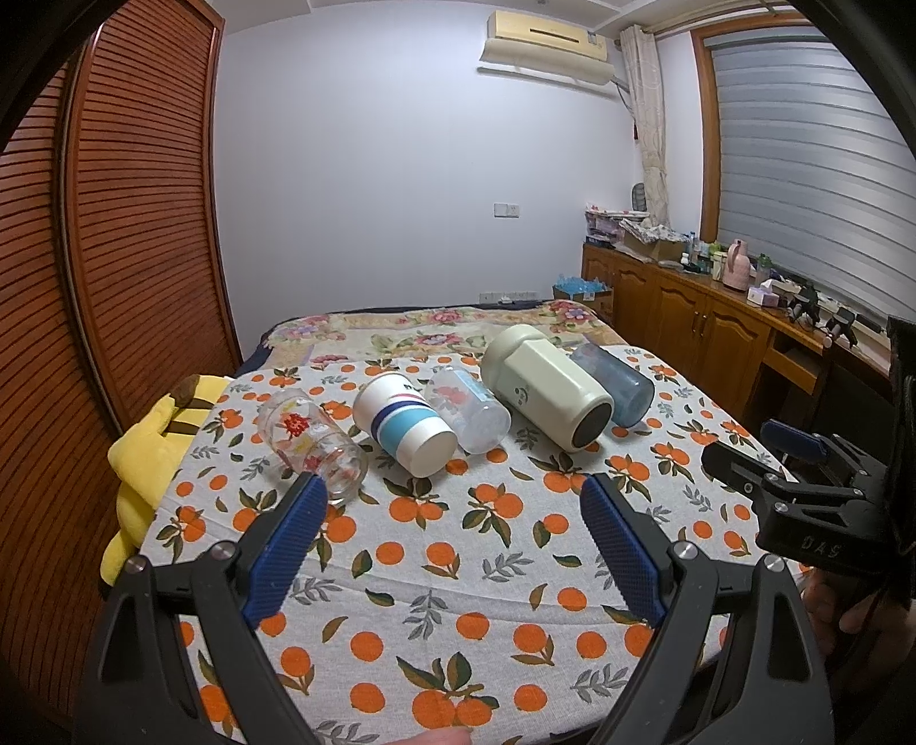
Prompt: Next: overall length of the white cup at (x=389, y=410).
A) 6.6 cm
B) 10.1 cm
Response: B

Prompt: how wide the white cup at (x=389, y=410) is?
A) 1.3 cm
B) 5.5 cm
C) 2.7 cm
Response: B

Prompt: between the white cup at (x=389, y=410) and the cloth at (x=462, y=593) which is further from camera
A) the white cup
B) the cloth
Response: A

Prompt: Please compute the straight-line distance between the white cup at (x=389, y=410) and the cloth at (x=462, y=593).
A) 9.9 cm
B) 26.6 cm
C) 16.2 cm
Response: C

